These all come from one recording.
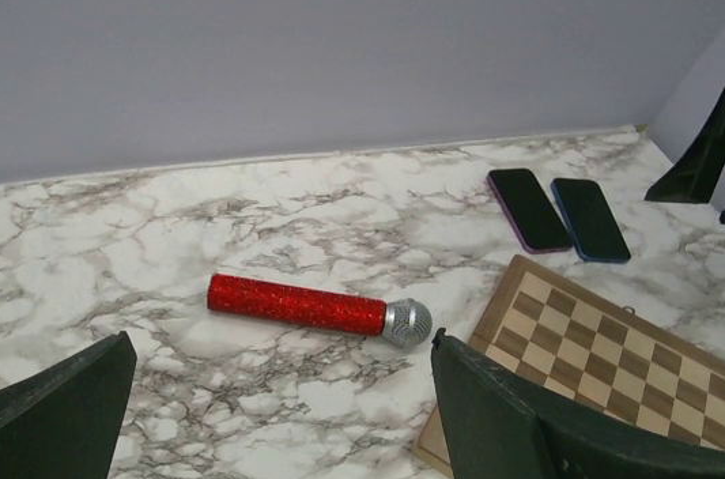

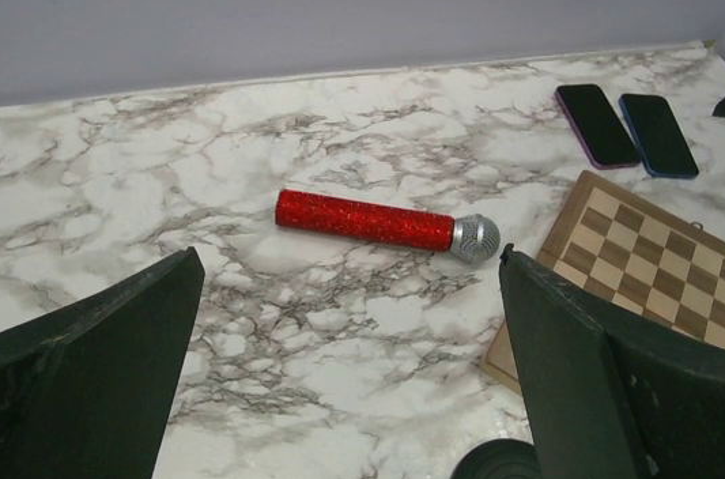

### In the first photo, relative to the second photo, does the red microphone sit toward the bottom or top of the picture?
bottom

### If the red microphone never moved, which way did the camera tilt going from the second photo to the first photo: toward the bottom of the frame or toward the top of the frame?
toward the top of the frame

